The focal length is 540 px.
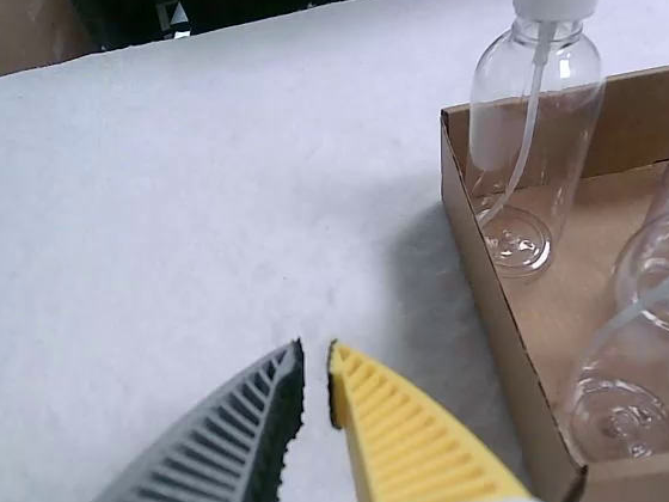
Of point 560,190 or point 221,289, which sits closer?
point 560,190

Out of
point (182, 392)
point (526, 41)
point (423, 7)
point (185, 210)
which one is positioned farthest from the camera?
point (423, 7)

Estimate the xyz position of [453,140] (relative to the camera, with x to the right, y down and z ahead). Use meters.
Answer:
(0.049, -0.045, 0.221)

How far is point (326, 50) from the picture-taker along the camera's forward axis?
358 millimetres

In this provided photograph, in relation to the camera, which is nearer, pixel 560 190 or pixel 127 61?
pixel 560 190

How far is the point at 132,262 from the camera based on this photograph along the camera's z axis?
27.0 cm

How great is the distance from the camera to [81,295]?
0.858 feet

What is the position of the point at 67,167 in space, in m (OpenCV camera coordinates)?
(-0.161, -0.050, 0.328)

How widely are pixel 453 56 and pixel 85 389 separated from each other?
26.8cm

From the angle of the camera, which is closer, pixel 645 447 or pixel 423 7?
pixel 645 447

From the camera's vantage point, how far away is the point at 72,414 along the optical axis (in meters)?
0.223

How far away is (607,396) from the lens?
7.29 inches

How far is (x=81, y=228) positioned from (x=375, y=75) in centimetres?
19.0

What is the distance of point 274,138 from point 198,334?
12.9 cm

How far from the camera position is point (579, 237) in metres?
0.230

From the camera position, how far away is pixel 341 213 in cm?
26.5

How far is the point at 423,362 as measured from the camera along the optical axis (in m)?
0.209

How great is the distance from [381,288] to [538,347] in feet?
0.220

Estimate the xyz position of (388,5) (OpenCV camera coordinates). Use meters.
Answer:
(0.038, -0.171, 0.379)

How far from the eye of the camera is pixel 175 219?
28.4 centimetres

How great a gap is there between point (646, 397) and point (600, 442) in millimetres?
24

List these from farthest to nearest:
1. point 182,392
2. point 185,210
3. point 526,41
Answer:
point 185,210, point 182,392, point 526,41

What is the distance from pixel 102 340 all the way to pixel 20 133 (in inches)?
7.71
